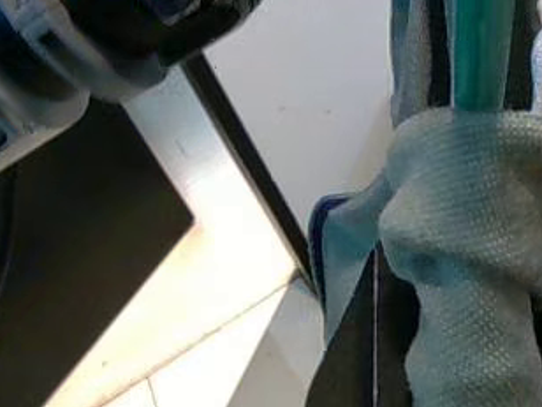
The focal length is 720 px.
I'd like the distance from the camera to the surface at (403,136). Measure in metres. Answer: 0.072 m, roughly.
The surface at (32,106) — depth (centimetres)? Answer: Maybe 21.8 cm.
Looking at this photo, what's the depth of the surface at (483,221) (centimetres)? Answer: The camera is 6.4 cm from the surface at (483,221).
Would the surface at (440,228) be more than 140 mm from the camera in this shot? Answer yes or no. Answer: no
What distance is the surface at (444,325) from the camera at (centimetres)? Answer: Around 6.5 cm.
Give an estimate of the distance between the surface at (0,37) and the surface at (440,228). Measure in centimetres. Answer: Close to 17.3 cm.
